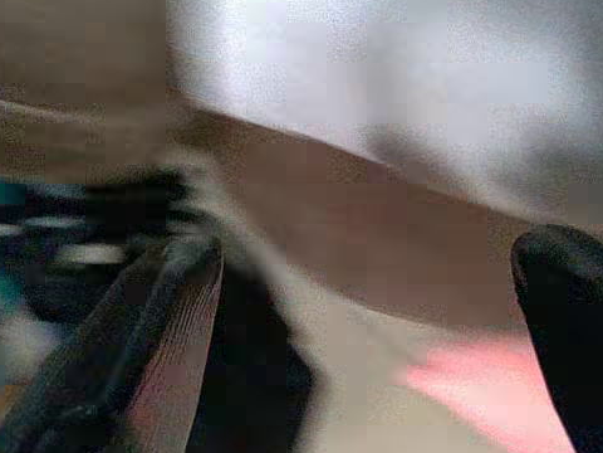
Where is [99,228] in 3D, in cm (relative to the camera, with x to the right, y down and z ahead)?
(-33.2, 0.2, 86.7)

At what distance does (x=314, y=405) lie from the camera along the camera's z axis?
2.943 feet

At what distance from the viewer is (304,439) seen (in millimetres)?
912

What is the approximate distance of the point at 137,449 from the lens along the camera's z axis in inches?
2.55

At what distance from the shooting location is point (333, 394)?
876mm

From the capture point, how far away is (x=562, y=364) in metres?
0.09

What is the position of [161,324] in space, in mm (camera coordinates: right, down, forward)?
(-18, 13, 68)

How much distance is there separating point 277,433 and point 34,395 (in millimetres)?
878

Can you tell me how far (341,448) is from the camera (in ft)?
2.92

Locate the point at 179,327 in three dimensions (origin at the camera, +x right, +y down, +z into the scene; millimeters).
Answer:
(-17, 14, 74)

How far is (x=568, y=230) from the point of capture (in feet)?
0.28

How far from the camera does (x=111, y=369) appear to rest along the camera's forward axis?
0.06 metres

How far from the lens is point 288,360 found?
88.9 centimetres
